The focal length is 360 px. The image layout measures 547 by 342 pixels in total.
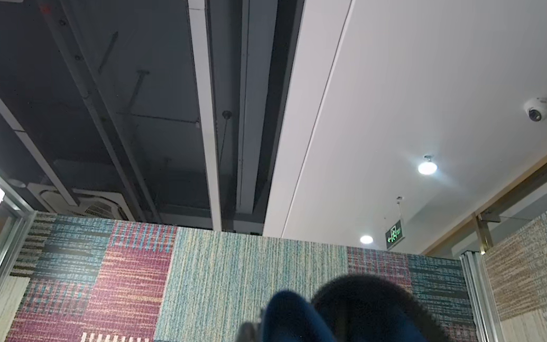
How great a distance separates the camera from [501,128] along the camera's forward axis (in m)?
2.163

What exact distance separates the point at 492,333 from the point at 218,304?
0.562m

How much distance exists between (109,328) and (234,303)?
9.70 inches

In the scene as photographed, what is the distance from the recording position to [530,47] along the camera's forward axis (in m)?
1.682

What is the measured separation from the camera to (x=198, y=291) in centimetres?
76.8

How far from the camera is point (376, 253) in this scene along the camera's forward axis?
84.8cm

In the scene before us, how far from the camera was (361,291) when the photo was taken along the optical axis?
4.41 inches

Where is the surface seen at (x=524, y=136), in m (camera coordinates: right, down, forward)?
(1.524, -0.206, 2.208)

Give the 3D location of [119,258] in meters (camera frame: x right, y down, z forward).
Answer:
(-0.333, 0.173, 0.778)

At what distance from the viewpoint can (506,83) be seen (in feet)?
6.159

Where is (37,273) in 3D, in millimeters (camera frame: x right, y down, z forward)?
(-487, 193, 744)

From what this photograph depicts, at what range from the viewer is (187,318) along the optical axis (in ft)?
2.435

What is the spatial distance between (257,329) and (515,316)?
819mm

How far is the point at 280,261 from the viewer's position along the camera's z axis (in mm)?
815

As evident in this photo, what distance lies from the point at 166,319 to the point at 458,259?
2.172 ft

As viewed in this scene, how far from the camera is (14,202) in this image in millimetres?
720
